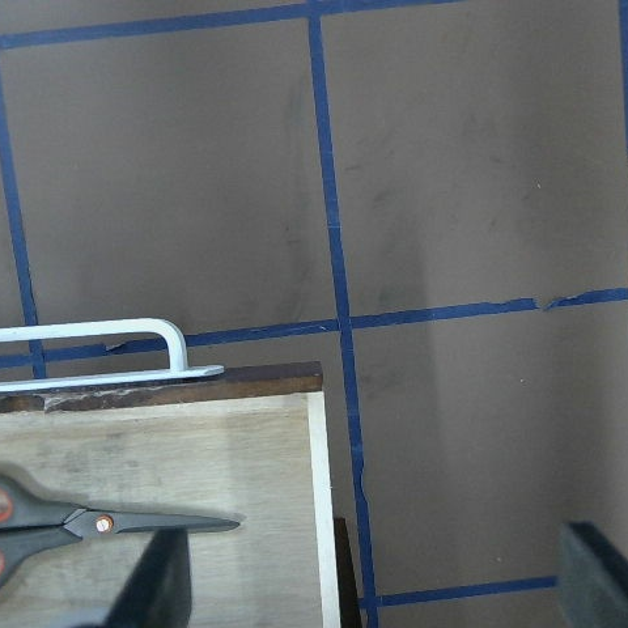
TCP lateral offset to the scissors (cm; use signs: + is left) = 20.4
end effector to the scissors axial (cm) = 19.3
